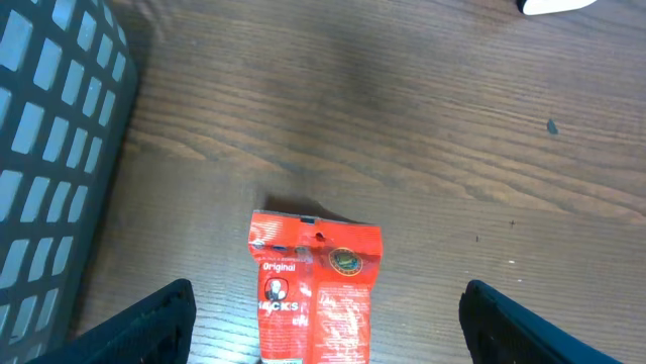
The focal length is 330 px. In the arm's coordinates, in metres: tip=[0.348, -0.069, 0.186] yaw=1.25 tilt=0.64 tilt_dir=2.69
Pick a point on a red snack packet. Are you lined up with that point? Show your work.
Red snack packet: pixel (317, 254)
Where the gripper would land if lowered vertically: (303, 263)
Error right in the picture ≈ 0.010 m
Error up in the picture ≈ 0.007 m
Picture right, in the arm's axes = (cos(yaw), sin(yaw)) = (cos(1.25), sin(1.25)) = (0.315, 0.949)
Picture up, in the arm's axes = (-sin(yaw), cos(yaw)) = (-0.949, 0.315)
Move = error right × picture right + error up × picture up = 0.010 × (0.315, 0.949) + 0.007 × (-0.949, 0.315) = (-0.003, 0.012) m
Target = tip + move = (0.348, -0.069) + (-0.003, 0.012) = (0.345, -0.057) m
Distance to move = √((-0.003)² + 0.012²) = 0.012 m
Lined up (within 0.02 m)? 0.012 < 0.02, so yes
